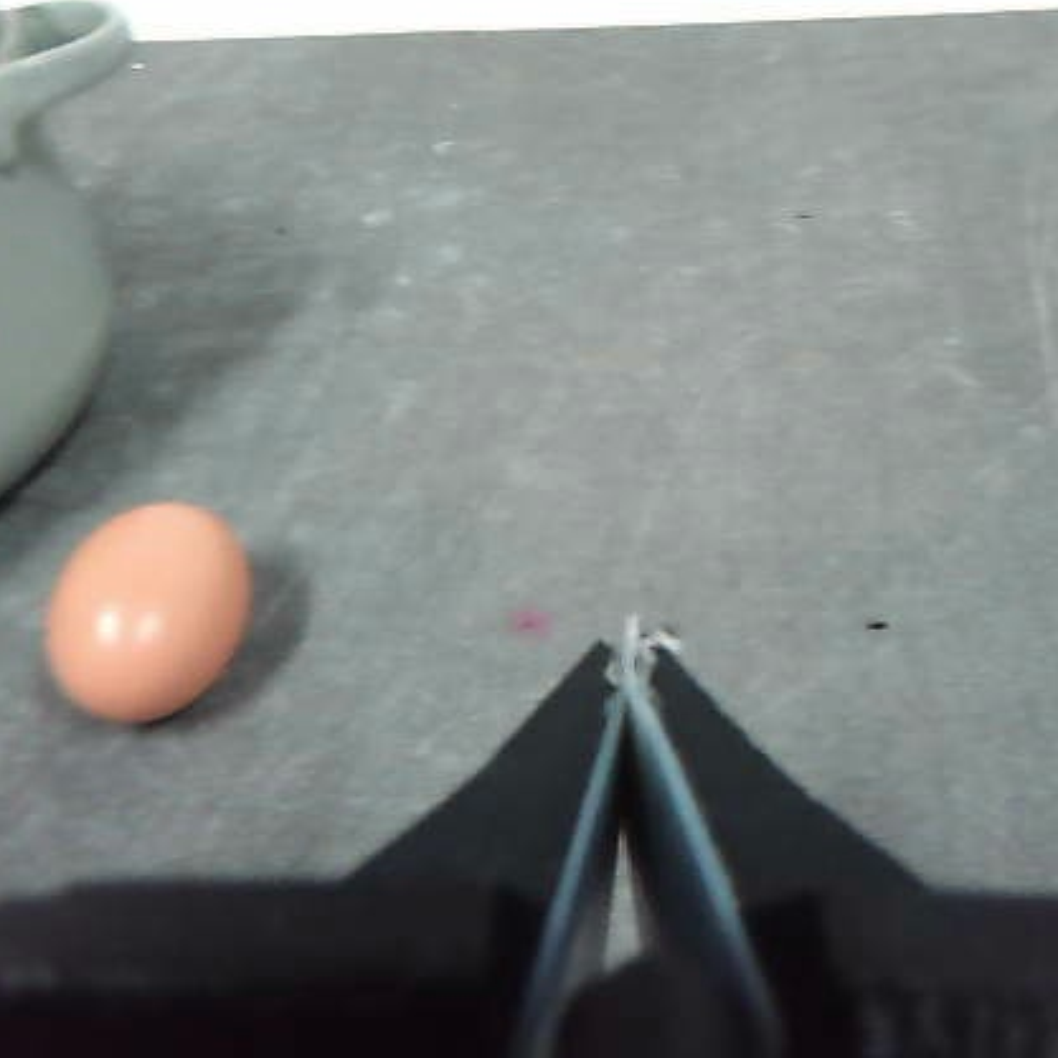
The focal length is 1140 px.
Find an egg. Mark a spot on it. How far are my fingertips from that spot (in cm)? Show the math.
Where the fingertips would meet: pixel (638, 666), depth ≈ 13.4 cm
Egg: pixel (153, 589), depth ≈ 25.9 cm
Ahead = object depth - fingertip depth = 25.9 - 13.4 = 12.5 cm
Right of the fingertips ≈ -11.0 cm
Down from the fingertips ≈ 0.7 cm
Straight-line distance = sqrt(ahead^2 + right^2 + down^2) = sqrt(12.5^2 + (-11.0)^2 + 0.7^2) = 16.7 cm
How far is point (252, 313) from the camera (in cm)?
43.1
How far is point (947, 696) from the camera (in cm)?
26.9
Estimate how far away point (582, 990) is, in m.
0.093
